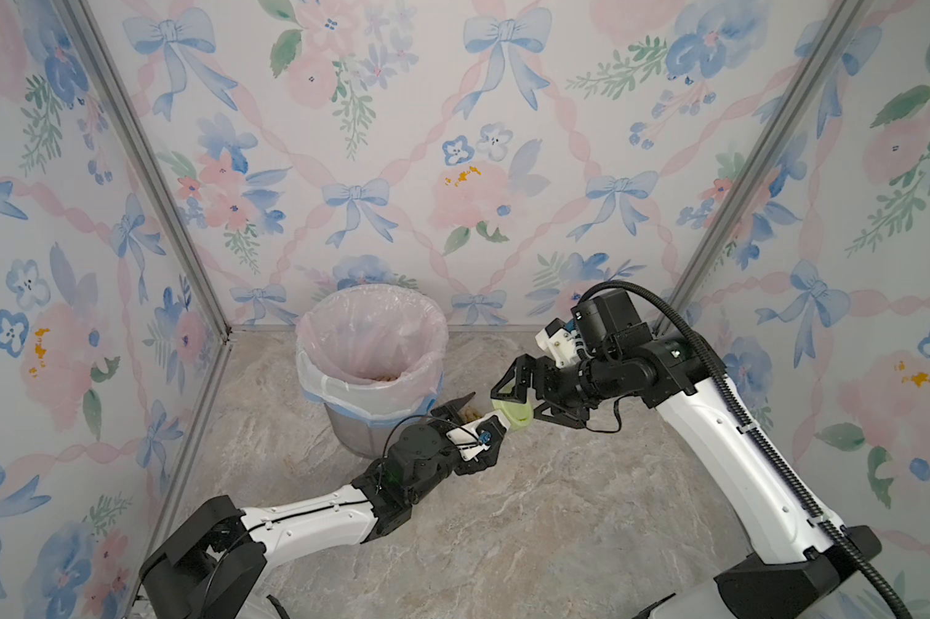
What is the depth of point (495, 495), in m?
0.939
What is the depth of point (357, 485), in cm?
62.4
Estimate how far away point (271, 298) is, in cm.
119.5
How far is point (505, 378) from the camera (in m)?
0.662
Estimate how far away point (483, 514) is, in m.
0.915
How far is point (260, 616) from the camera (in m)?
0.573
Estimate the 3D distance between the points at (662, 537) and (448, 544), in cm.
41.5
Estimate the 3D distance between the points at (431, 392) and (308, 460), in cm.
34.0
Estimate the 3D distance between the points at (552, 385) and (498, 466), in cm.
40.2
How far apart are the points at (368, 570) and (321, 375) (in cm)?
37.4
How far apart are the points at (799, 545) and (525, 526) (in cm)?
52.8
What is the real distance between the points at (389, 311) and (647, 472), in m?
0.639
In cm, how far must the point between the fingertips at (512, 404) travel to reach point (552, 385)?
10.3
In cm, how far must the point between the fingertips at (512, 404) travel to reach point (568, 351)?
11.8
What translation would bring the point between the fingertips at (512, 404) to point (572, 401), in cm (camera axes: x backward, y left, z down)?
10.5, -5.7, -1.0
